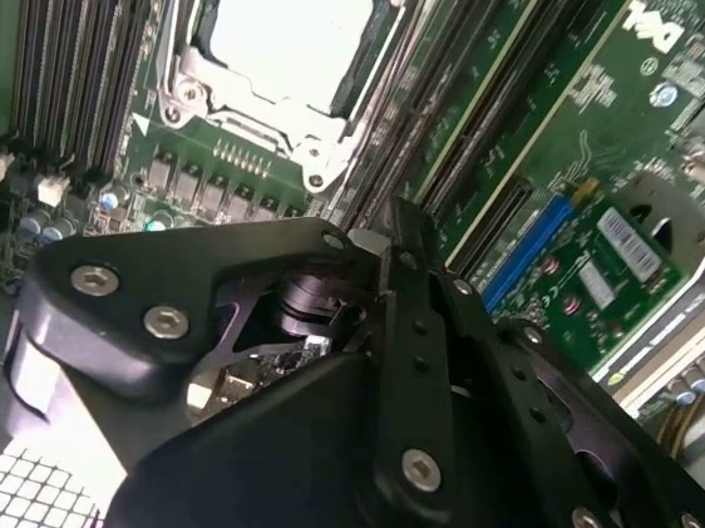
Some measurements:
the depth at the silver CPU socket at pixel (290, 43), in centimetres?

15.6

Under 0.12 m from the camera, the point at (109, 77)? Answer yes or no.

no

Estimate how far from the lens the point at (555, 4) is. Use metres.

0.148

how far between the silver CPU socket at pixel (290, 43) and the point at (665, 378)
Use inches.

8.0

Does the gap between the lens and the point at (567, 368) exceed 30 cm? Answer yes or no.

no

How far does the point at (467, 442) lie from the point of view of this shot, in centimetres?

8.3

